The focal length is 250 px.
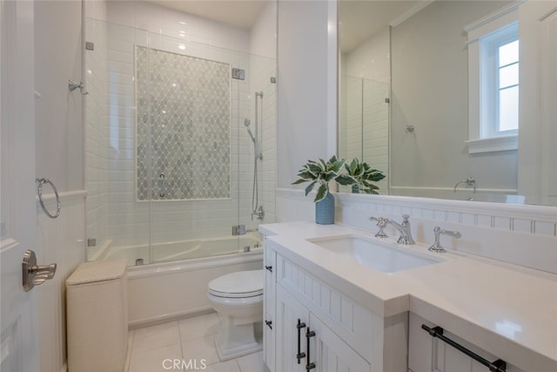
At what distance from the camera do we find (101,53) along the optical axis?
87.4 inches

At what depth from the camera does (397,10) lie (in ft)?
4.45

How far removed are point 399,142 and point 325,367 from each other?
43.0 inches

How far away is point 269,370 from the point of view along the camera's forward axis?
132 centimetres

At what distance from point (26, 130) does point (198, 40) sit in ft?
9.13

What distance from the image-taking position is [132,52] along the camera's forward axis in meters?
2.43

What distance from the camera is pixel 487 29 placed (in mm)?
964

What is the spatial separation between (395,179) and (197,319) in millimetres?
1785

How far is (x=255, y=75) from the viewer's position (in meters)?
2.73

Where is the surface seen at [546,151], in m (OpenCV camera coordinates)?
(0.85, -0.11, 0.81)

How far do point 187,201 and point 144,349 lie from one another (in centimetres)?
137

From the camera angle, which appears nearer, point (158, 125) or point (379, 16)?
point (379, 16)

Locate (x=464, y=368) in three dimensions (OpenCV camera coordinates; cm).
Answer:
(39, 38, 53)

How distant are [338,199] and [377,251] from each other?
0.51m

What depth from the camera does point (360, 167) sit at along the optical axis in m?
1.51

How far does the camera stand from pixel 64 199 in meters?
1.45

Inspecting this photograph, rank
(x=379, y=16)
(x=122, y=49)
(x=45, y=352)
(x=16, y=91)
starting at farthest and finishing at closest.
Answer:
(x=122, y=49)
(x=379, y=16)
(x=45, y=352)
(x=16, y=91)

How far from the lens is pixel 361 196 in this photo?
144cm

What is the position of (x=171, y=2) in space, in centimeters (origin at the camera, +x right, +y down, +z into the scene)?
(-111, -191, 265)

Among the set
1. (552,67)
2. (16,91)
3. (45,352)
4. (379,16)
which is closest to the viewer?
(16,91)

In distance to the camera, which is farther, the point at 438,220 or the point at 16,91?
the point at 438,220

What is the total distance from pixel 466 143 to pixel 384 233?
518 millimetres

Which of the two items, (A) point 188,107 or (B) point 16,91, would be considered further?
(A) point 188,107
